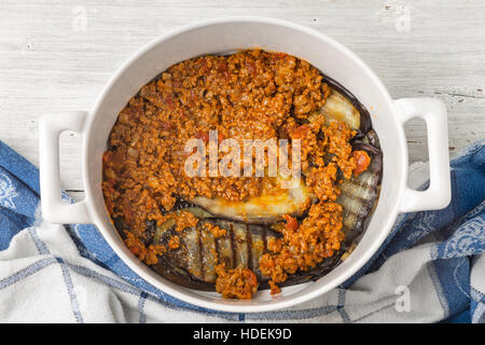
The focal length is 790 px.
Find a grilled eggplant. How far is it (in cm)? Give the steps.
Pixel: (210, 250)
Edges: (152, 265), (279, 235)
Apparent size = sqrt((279 - 152)^2 + (265 - 235)^2) = 130 px
Real size: about 10.7 cm
Distance = focal length * real size / apparent size = 790 * 10.7 / 130 = 65.0 cm
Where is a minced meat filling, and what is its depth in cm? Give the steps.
Pixel: (238, 119)
Edges: (109, 145), (368, 164)
Apparent size = sqrt((368 - 109)^2 + (164 - 145)^2) = 260 px
Real size: about 21.3 cm
Distance = focal length * real size / apparent size = 790 * 21.3 / 260 = 64.7 cm
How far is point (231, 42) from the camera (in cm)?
64.2
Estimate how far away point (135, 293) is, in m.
0.683
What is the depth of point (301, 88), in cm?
65.4
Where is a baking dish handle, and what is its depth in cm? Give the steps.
Pixel: (435, 154)
Edges: (426, 98), (431, 208)
Apparent size = sqrt((431 - 426)^2 + (208 - 98)^2) = 110 px
Real size: about 8.1 cm
Distance = focal length * real size / apparent size = 790 * 8.1 / 110 = 58.2 cm
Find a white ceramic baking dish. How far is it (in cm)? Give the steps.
Pixel: (227, 43)
Edges: (40, 143), (447, 143)
Apparent size = 447 - 40 = 407 px
Real size: about 31.7 cm
Distance = focal length * real size / apparent size = 790 * 31.7 / 407 = 61.5 cm
